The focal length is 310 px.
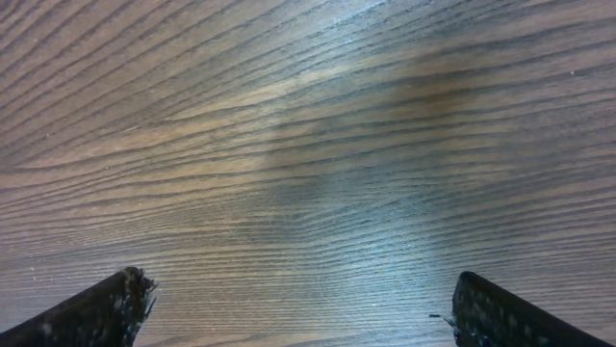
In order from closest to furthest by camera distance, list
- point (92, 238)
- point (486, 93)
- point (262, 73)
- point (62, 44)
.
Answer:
point (486, 93) → point (262, 73) → point (62, 44) → point (92, 238)

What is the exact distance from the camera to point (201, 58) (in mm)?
161

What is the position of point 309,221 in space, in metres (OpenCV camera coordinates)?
(0.003, 0.028, 0.180)

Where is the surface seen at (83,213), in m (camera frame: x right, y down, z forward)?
(-0.162, 0.030, 0.226)

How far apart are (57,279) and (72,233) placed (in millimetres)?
61

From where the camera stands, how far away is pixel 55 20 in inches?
6.85

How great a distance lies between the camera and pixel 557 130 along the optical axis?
5.23 inches

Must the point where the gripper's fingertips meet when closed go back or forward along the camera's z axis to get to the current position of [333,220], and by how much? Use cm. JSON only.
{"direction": "forward", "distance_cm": 8.2}

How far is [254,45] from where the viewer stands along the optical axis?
152 mm

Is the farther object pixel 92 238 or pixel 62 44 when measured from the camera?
pixel 92 238

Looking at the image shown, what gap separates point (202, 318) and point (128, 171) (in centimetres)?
12.3

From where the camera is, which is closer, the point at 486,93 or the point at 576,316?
the point at 486,93

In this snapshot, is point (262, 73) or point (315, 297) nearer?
point (262, 73)

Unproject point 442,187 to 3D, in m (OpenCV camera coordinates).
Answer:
(0.068, 0.008, 0.154)

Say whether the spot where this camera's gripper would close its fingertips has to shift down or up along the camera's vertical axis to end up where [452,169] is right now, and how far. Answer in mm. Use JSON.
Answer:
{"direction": "up", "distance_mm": 36}

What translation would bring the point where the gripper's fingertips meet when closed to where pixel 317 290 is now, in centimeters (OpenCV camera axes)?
(0.8, 4.0, 10.3)

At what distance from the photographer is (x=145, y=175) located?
199 millimetres

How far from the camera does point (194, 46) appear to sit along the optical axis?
6.28 inches

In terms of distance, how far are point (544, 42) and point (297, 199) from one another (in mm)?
131

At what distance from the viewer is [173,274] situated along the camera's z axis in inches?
8.88

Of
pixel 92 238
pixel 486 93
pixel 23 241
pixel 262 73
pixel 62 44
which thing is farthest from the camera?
pixel 23 241

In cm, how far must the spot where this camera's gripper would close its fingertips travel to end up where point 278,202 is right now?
8.9

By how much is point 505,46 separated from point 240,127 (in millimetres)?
128

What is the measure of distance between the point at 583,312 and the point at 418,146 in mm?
123

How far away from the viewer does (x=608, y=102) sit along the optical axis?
0.125 meters

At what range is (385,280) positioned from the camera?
0.182 meters
